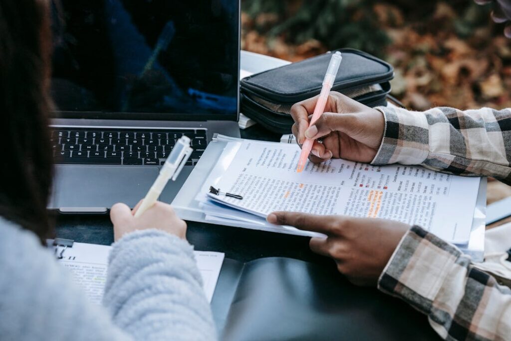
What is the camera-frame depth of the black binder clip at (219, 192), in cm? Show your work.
Opposite edges: (209, 189), (241, 199)
Physical size across the view ≈ 4.7 cm
Size in pixels = √((241 − 209)² + (199 − 189)²) = 34 px
Focal length ≈ 520 px
Distance from the camera = focal length × physical size ÷ size in pixels = 520 × 4.7 ÷ 34 = 71.9 cm
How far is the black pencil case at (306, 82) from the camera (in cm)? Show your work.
Opposite edges: (241, 112), (393, 67)
Physical size across the view ≈ 30.0 cm
Size in pixels = √((393 − 241)² + (112 − 67)²) = 159 px
Distance from the camera = focal length × physical size ÷ size in pixels = 520 × 30.0 ÷ 159 = 98.1 cm
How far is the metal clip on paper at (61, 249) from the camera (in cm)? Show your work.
Opposite edges: (51, 244), (73, 244)
Physical size across the view ≈ 2.8 cm
Size in pixels = 73 − 51 = 22 px
Distance from the camera = focal length × physical size ÷ size in pixels = 520 × 2.8 ÷ 22 = 66.2 cm
